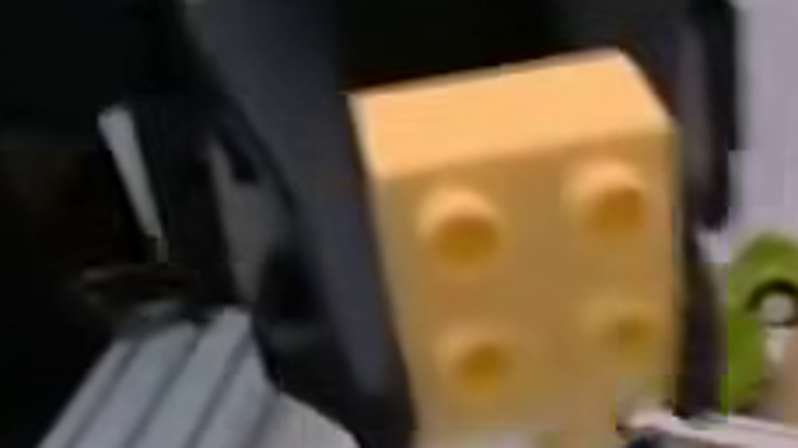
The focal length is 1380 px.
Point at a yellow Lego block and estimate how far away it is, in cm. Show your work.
Position in the image: (526, 183)
Edges: (505, 71), (562, 420)
Size in pixels = √((562 - 505)² + (420 - 71)²) = 354 px
Real size ≈ 3.9 cm
Distance from the camera = focal length · real size / size in pixels = 1380 · 3.9 / 354 = 15.2 cm
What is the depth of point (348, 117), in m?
0.18
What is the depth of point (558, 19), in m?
0.21
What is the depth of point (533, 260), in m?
0.14
